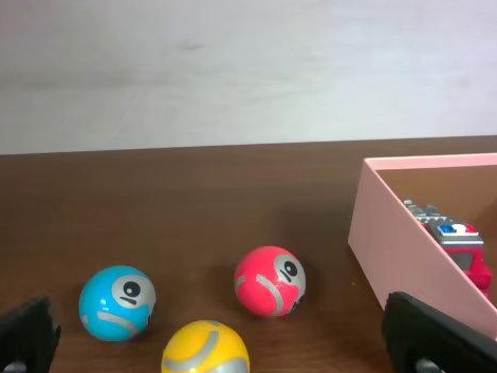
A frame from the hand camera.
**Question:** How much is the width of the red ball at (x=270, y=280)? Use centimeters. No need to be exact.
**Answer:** Roughly 6 cm

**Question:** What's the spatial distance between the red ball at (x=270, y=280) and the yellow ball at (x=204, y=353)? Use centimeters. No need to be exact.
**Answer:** Roughly 8 cm

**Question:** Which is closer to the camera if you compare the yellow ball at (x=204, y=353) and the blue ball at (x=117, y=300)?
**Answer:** The yellow ball

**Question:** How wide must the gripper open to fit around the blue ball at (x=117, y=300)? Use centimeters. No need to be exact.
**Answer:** Roughly 6 cm

